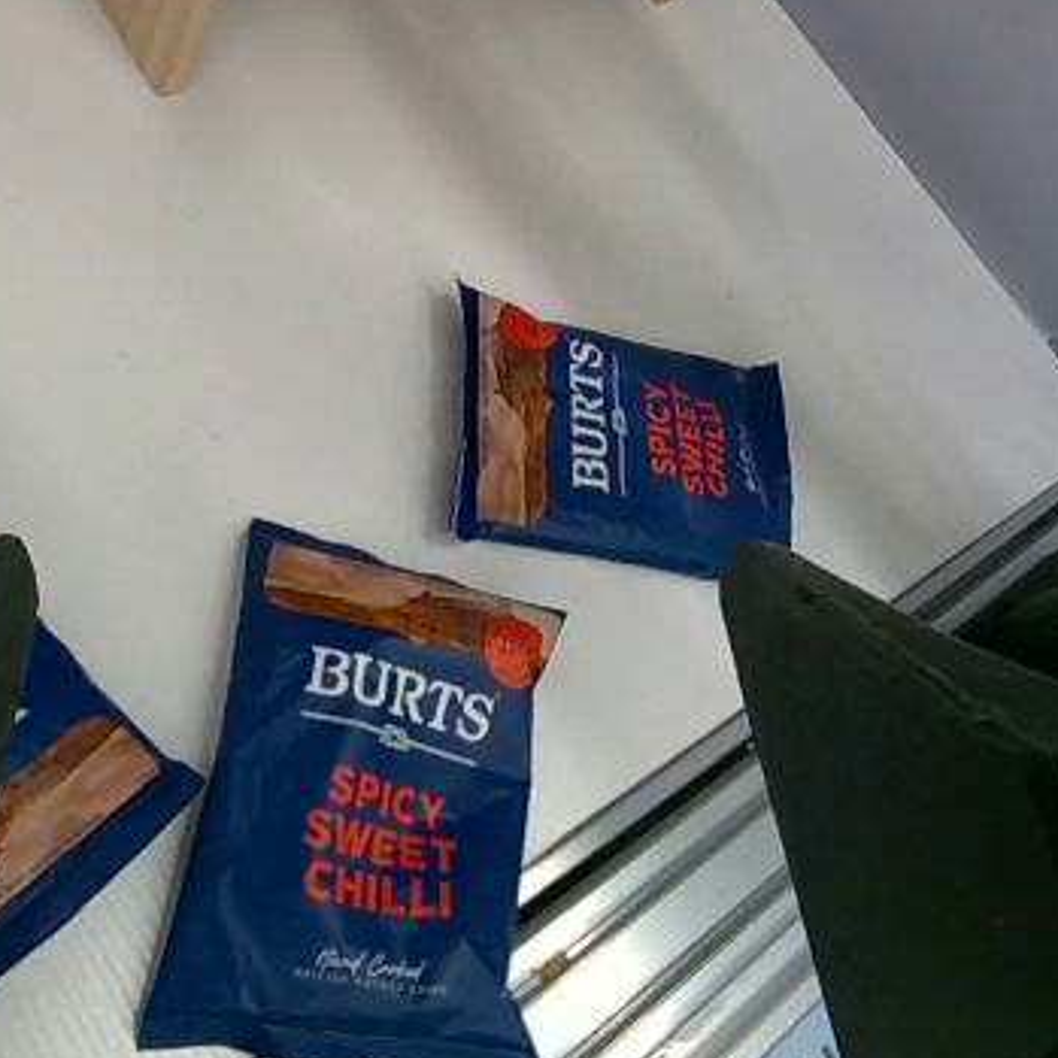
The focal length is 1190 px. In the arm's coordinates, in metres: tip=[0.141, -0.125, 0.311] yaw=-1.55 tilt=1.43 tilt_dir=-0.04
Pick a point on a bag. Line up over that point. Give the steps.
Bag: pixel (347, 910)
Where the gripper would land: (49, 908)
Offset right in the picture ≈ 0.098 m
Offset up in the picture ≈ 0.005 m
Picture right, in the arm's axes = (cos(yaw), sin(yaw)) = (cos(-1.55), sin(-1.55)) = (0.021, -1.000)
Picture up, in the arm's axes = (-sin(yaw), cos(yaw)) = (1.000, 0.021)
Move = offset right × picture right + offset up × picture up = 0.098 × (0.021, -1.000) + 0.005 × (1.000, 0.021) = (0.007, -0.098) m
Target = tip + move = (0.141, -0.125) + (0.007, -0.098) = (0.148, -0.223) m
Distance to move = √(0.007² + (-0.098)²) = 0.098 m
Lined up before moving (within 0.02 m)? 0.098 ≥ 0.02, so no
